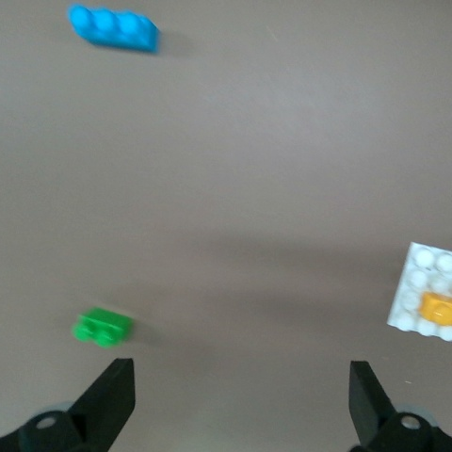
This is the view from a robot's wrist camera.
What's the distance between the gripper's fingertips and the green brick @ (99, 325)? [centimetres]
approx. 44.2 cm
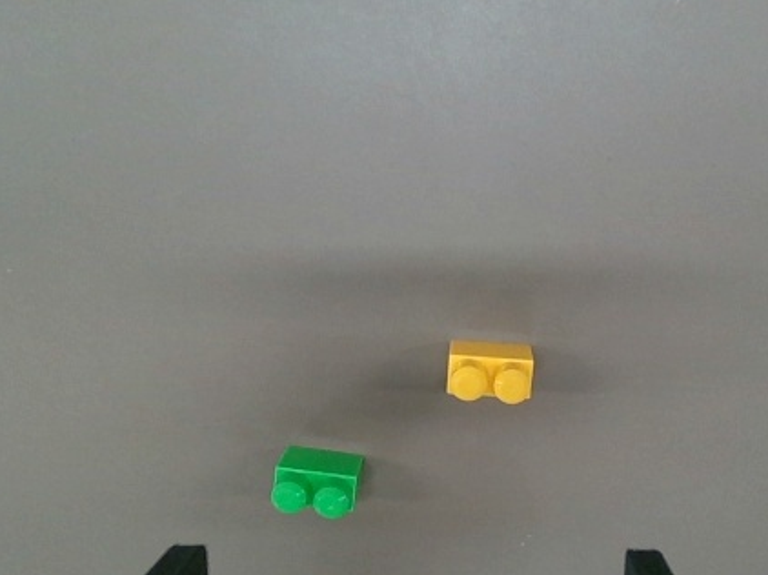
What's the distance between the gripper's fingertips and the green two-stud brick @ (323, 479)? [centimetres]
approx. 39.2 cm
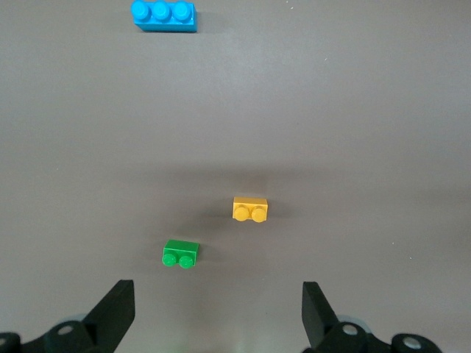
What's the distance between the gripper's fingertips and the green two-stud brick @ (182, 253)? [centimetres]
approx. 39.4 cm
